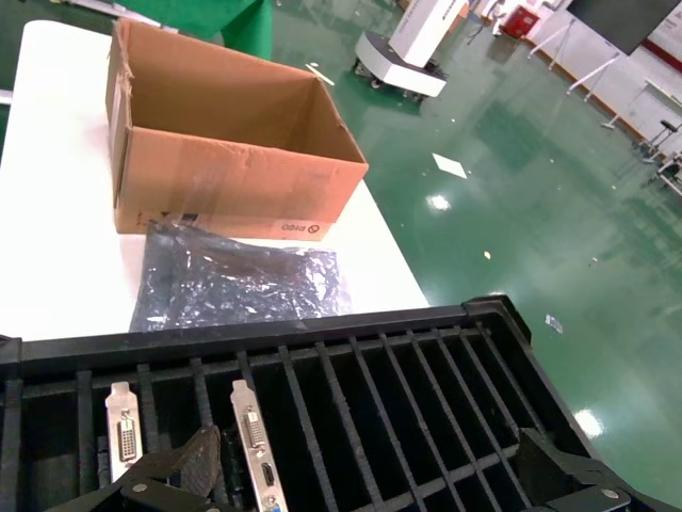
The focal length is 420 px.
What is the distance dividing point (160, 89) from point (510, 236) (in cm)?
251.4

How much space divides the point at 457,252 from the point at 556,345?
0.709 meters

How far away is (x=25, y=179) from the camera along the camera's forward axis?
52.7 centimetres

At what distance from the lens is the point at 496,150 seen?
3.665 m

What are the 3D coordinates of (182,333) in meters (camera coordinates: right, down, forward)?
(-0.129, 0.060, 0.335)

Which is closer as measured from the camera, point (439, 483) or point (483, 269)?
point (439, 483)

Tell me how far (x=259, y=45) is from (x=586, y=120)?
620.1 centimetres

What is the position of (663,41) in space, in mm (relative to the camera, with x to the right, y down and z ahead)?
(4567, -3103, 5897)

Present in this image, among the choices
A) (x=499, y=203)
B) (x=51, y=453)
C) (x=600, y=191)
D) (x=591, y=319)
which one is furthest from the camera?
(x=600, y=191)

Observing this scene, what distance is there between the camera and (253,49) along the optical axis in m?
1.461

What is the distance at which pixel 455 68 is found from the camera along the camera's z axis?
4849mm

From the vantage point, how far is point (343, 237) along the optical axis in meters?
0.745

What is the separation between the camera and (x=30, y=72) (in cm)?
65.8

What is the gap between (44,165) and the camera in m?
0.553

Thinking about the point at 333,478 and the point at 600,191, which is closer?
the point at 333,478

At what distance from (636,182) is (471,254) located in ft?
13.846

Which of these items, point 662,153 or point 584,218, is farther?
point 662,153

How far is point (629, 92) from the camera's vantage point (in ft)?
20.586

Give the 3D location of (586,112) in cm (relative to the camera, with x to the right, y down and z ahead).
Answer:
(380.1, -228.1, 645.7)

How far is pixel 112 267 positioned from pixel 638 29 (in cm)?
772.8

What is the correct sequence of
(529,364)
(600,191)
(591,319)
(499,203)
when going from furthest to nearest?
(600,191)
(499,203)
(591,319)
(529,364)

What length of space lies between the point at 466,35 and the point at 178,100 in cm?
665.2

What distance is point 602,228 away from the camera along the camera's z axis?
3.632m
